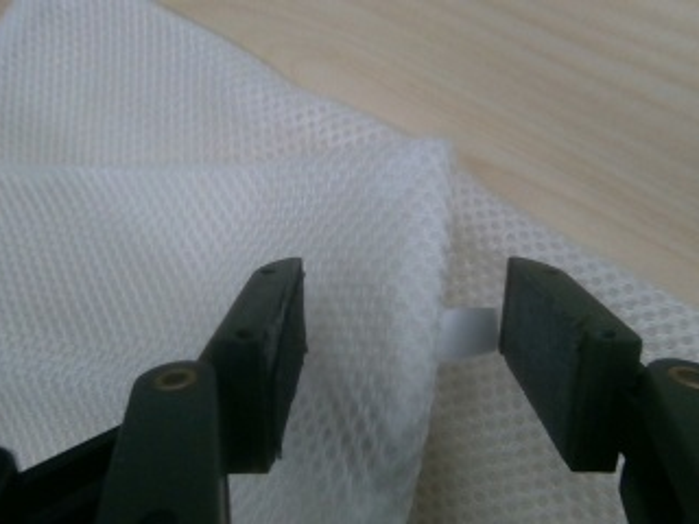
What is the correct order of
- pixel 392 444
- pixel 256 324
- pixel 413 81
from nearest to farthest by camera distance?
pixel 256 324, pixel 392 444, pixel 413 81

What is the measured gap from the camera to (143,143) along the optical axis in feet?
0.576

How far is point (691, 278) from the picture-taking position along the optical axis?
0.402 feet

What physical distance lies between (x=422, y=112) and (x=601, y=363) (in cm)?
10.6

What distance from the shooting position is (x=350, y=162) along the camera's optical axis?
153 mm

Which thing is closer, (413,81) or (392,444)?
(392,444)

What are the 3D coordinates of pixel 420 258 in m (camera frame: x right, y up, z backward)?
(0.019, 0.001, -0.126)

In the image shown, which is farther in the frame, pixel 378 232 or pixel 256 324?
pixel 378 232

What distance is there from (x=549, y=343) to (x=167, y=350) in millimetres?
113

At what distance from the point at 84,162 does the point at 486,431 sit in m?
0.168

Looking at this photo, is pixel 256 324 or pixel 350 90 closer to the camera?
pixel 256 324

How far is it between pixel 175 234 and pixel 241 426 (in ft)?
0.345

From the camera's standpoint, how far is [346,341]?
0.401 ft

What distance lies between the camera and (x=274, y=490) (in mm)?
118

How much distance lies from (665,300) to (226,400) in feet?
0.375

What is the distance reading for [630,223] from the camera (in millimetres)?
130

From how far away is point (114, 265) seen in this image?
0.164m

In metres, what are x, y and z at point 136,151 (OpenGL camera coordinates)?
(-0.078, 0.040, -0.176)

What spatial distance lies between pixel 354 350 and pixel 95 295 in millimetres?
98

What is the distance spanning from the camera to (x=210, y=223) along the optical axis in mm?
160

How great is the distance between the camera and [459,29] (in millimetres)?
156

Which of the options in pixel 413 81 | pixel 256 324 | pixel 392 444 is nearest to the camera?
pixel 256 324

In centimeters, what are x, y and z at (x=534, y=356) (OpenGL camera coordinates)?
(3.3, -1.7, -8.4)
